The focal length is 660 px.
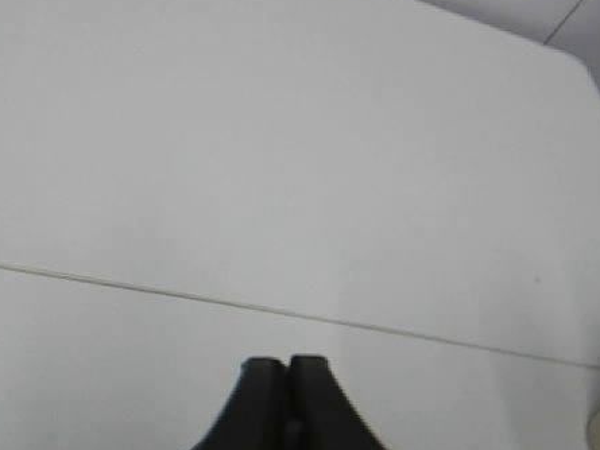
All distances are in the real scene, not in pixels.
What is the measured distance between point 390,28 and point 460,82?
0.413 ft

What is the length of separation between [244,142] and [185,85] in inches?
3.55

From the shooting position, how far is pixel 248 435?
88 millimetres

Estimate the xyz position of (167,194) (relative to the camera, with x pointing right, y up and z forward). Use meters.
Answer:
(-0.119, 0.027, 0.596)

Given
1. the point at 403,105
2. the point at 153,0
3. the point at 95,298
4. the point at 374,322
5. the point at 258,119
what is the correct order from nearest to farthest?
the point at 95,298
the point at 374,322
the point at 258,119
the point at 153,0
the point at 403,105

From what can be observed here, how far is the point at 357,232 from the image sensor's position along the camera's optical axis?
0.668 m

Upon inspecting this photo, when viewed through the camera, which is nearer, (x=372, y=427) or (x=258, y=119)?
(x=372, y=427)

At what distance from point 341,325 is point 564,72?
72.8cm

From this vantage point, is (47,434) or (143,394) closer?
(47,434)

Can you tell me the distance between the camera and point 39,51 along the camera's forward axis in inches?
25.29

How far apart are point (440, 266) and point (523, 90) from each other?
1.436 ft

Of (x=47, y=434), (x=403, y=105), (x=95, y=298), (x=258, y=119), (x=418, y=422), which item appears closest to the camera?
(x=47, y=434)

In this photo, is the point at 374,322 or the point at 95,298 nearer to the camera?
the point at 95,298

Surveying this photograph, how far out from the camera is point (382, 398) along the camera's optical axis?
55.6cm

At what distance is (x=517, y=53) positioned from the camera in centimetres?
107.7

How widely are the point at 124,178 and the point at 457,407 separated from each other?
1.164ft

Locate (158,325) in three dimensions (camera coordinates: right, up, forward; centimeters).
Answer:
(-10.9, -7.8, 51.1)

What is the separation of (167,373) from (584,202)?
2.047ft

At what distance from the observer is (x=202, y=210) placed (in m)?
0.601

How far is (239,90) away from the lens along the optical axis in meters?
0.732

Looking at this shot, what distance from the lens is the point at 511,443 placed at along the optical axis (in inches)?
22.98

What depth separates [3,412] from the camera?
425 mm

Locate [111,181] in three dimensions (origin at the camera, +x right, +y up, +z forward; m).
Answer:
(-0.165, 0.038, 0.579)
